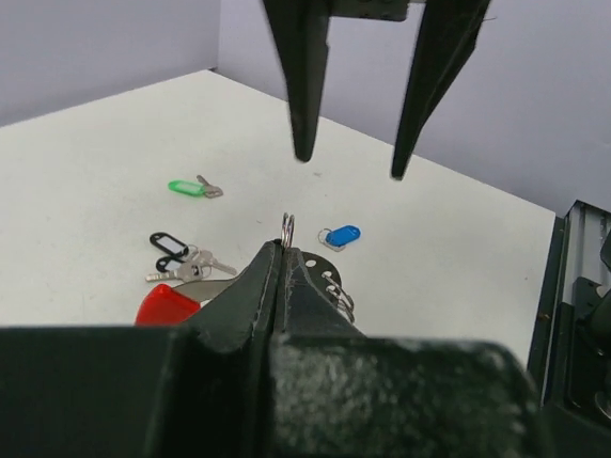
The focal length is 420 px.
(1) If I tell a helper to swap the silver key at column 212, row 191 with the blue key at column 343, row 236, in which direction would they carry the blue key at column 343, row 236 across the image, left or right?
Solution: left
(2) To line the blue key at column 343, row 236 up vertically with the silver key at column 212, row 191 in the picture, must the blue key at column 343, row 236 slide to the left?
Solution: yes
